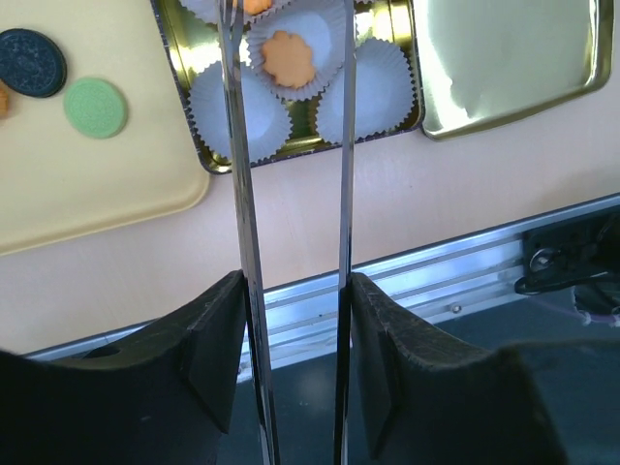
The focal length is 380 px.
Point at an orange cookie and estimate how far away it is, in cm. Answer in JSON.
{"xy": [287, 55], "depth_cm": 28.2}
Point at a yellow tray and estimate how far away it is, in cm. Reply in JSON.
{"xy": [70, 184], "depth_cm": 31.3}
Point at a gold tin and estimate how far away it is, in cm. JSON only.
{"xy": [190, 39], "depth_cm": 26.6}
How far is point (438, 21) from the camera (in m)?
0.307
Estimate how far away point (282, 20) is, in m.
0.277
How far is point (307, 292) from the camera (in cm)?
37.9
